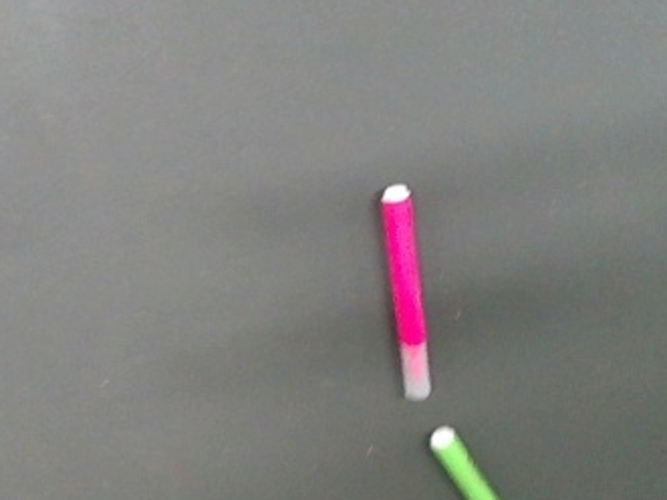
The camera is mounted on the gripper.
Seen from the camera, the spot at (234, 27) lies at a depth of 42.6 cm.
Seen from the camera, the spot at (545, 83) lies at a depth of 46.5 cm.
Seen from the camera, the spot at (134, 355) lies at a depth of 46.1 cm.
